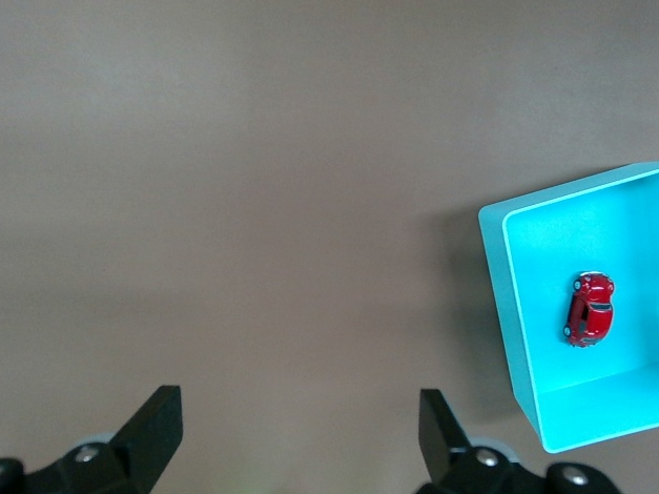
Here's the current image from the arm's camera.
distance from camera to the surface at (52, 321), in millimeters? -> The surface at (52, 321) sits about 561mm away.
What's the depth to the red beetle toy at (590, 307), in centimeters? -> It's about 54cm away.
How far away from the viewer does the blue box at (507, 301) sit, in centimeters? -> 51cm or so.
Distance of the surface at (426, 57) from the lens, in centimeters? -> The surface at (426, 57) sits about 50cm away.
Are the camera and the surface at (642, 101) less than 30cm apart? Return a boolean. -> False
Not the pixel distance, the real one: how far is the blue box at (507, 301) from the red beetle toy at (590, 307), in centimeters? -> I'd say 13cm.
